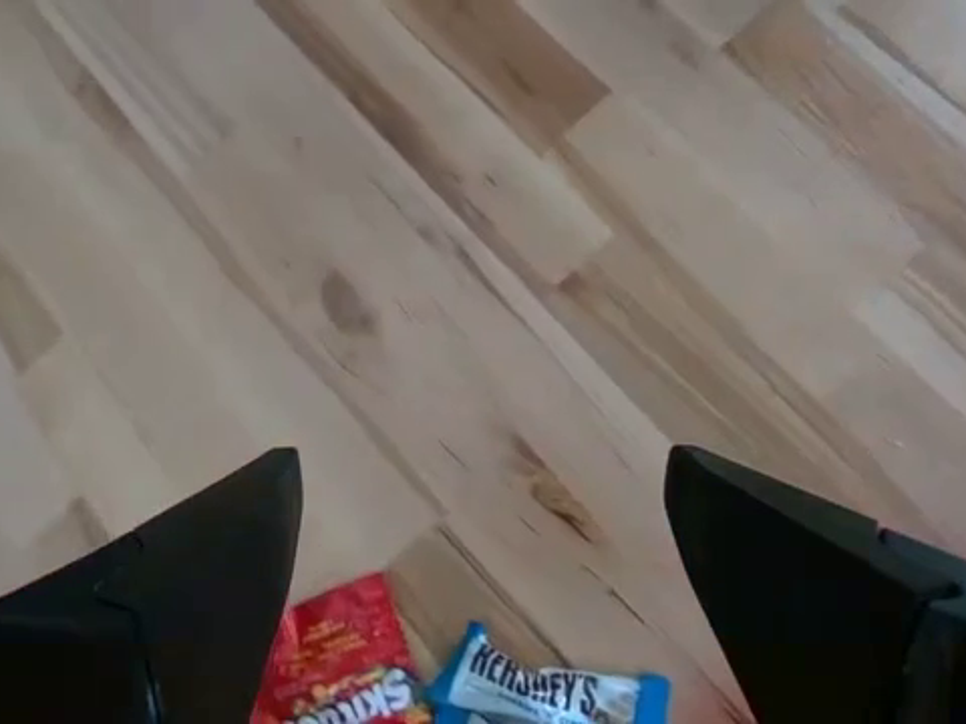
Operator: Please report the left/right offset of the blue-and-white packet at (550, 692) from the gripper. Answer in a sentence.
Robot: The left-right offset of the blue-and-white packet at (550, 692) with respect to the end effector is 3.5cm right.
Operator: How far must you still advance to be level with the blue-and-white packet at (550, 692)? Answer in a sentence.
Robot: The fingertips would draw even with the blue-and-white packet at (550, 692) after a forward move of 9.2cm.
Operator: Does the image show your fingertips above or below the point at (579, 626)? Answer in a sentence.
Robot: In the image, the fingertips are above the point at (579, 626).
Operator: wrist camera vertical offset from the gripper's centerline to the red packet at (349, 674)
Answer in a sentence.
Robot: In the gripper frame, the red packet at (349, 674)'s up/down displacement from the approach line is 16.1cm down.
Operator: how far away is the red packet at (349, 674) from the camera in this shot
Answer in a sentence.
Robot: The red packet at (349, 674) appears at a camera distance of 27.1cm.
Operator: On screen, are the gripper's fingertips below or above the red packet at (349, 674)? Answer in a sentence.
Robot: In the camera image, the gripper's fingertips are above the red packet at (349, 674).
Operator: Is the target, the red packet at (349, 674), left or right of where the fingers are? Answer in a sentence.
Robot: To center on the red packet at (349, 674), the arm must translate left.
